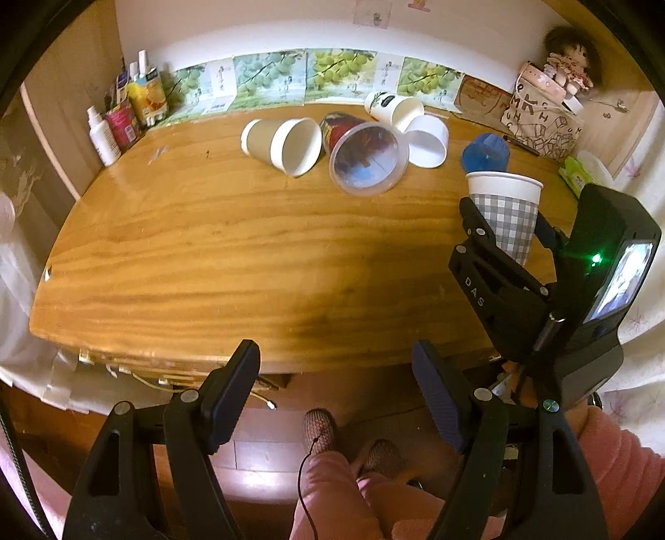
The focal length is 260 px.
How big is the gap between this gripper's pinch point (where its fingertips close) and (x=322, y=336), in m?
0.071

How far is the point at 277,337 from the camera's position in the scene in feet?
0.646

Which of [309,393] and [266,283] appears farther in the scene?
[309,393]

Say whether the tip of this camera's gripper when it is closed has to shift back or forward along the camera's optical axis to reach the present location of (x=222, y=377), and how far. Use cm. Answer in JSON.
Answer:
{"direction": "back", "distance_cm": 4.7}

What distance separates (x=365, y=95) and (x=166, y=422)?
593 mm

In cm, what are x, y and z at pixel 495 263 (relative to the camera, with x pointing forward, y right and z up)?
(14.3, 10.6, 0.9)

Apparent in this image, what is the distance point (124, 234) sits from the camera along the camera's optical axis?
0.776 ft

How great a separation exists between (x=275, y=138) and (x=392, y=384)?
0.864m

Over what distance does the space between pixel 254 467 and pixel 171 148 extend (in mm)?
949

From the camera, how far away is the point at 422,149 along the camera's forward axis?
304 millimetres

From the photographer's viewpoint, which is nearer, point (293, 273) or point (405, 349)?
point (405, 349)

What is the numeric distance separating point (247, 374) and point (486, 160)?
382mm

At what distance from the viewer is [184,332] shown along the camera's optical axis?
19.0cm

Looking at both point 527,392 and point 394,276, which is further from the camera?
point 394,276

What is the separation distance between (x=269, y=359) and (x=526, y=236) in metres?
0.225

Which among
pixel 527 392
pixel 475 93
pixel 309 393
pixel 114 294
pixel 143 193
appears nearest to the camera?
pixel 527 392

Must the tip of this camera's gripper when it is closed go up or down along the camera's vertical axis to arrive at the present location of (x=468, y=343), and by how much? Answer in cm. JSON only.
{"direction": "down", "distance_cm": 2.5}

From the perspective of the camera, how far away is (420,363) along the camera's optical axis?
0.103m

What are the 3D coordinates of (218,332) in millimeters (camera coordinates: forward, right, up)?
(194, -95, -46)

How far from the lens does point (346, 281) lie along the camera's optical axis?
0.738 ft

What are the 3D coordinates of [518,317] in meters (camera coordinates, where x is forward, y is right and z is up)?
(0.109, 0.098, -0.021)

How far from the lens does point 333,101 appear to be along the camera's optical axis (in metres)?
0.411

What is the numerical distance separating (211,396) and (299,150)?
27.1 cm

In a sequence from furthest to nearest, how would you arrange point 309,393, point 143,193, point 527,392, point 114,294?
point 309,393 → point 143,193 → point 114,294 → point 527,392

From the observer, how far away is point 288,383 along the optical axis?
840 millimetres

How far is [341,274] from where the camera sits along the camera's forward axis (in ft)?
0.747

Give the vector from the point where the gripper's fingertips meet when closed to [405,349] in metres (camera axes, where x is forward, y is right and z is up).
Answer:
(0.068, 0.059, -0.025)
